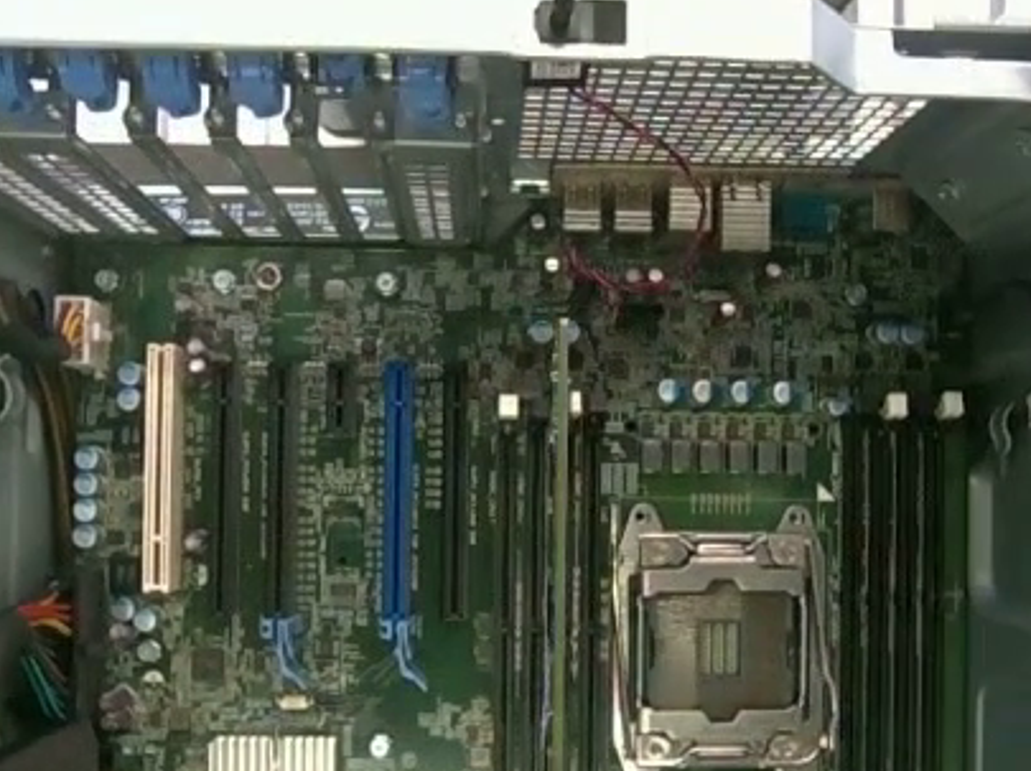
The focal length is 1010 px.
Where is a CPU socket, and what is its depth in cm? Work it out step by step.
Location: (724, 673)
Edge pixels: (717, 532), (726, 766)
Size in pixels = √((726 − 717)² + (766 − 532)²) = 234 px
Actual size ≈ 8.3 cm
Depth = focal length × actual size / size in pixels = 1010 × 8.3 / 234 = 35.8 cm
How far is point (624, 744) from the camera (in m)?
0.36
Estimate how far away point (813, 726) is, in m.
0.36
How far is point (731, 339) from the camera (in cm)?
36.3
